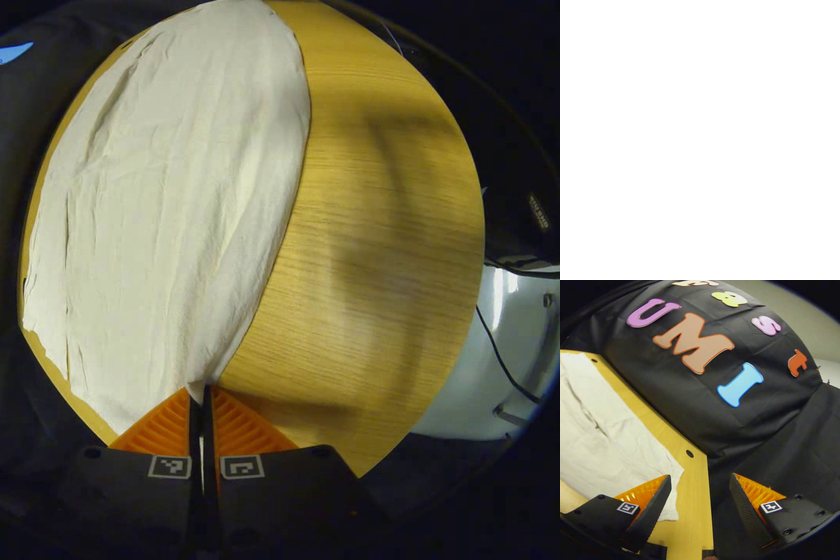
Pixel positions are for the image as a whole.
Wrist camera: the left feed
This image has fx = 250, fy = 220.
range the yellow wooden worktop at (379, 232) to the spot at pixel (310, 441) - 113 millimeters.
the yellow wooden worktop at (379, 232) observed depth - 93 millimeters.
range to the spot at pixel (149, 374) - 143 millimeters.
distance camera to the spot at pixel (310, 441) - 101 millimeters.
the spot at pixel (181, 243) camera depth - 129 millimeters.
camera-to-spot at pixel (404, 381) distance - 88 millimeters.
camera range to the spot at pixel (365, 332) - 96 millimeters.
the spot at pixel (415, 228) z-depth - 87 millimeters.
